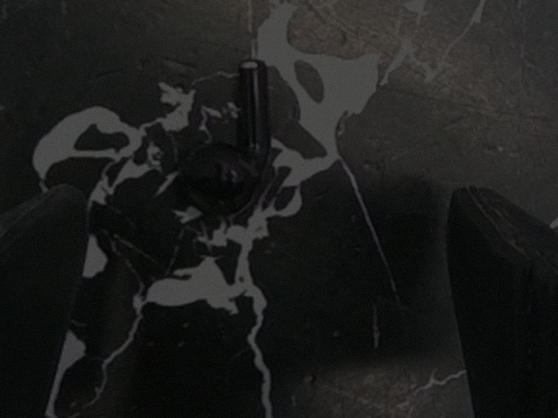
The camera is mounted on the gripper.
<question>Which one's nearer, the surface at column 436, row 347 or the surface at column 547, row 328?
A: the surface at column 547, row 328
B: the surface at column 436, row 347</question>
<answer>A</answer>
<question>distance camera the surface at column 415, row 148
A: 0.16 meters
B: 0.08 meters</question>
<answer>A</answer>
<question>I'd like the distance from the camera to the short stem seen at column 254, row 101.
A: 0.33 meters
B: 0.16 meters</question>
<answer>B</answer>
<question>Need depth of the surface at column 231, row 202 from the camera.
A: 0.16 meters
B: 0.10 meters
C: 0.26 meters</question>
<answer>A</answer>
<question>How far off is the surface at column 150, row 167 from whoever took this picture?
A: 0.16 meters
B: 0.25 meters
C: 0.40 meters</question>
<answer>A</answer>
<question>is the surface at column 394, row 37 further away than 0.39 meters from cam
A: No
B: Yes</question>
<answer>A</answer>
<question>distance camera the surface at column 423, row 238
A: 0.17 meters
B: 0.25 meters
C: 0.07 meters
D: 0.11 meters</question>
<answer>A</answer>
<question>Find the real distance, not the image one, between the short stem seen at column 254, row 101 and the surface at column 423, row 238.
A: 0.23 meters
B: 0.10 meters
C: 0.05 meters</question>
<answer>C</answer>
